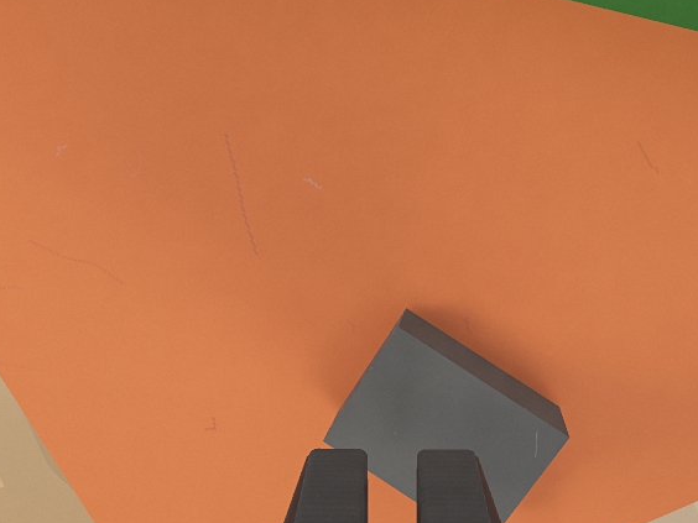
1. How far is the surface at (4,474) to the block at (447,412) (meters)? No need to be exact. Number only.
0.14
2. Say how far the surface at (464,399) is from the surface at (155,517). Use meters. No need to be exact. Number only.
0.10
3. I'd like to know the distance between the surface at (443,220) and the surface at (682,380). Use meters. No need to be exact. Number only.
0.07
